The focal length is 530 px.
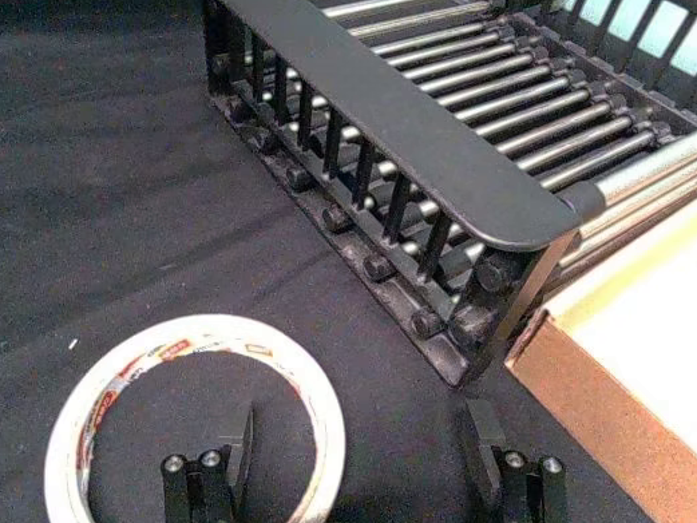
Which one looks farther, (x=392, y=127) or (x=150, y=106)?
(x=150, y=106)

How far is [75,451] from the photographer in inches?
6.29

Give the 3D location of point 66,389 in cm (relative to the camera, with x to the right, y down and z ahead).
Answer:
(-9.9, 4.5, 18.2)

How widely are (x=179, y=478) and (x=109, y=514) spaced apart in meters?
0.030

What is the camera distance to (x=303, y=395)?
189mm

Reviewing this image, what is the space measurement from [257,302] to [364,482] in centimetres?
8.2

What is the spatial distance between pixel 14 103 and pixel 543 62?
0.328 m

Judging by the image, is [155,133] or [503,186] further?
[155,133]

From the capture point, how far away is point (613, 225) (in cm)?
19.9

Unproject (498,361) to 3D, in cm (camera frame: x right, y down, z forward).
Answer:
(5.9, 4.0, 20.9)

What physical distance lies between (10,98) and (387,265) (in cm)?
23.5

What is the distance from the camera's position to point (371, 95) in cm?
16.5

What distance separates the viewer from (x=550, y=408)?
0.196 metres

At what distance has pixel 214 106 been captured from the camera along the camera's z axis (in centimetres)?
30.2

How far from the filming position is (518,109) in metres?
0.327

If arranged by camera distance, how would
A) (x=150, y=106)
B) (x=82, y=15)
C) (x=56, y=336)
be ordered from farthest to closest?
(x=82, y=15)
(x=150, y=106)
(x=56, y=336)

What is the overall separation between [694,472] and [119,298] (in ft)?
0.675

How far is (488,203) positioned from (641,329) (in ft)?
0.442

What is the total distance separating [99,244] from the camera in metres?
0.226

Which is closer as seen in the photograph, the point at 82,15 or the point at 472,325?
the point at 472,325

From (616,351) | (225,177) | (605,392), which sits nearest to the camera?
(605,392)

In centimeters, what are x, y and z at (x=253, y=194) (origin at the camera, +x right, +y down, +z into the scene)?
(-4.7, -3.3, 25.8)

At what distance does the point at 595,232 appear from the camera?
18.0 cm
